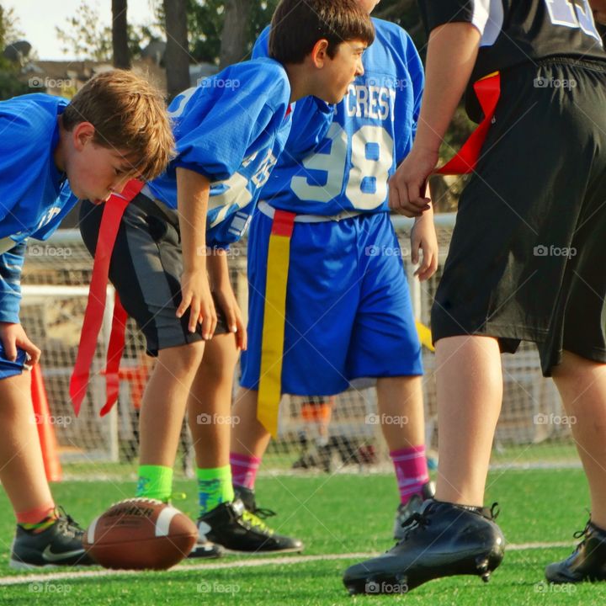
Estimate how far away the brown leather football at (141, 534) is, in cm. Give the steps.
Opposite edges: (85, 535), (198, 535)
Real size ≈ 29.9 cm
Size in pixels = 198 - 85 = 113 px
Focal length ≈ 2120 px
Distance = focal length * real size / size in pixels = 2120 * 29.9 / 113 = 561.0 cm
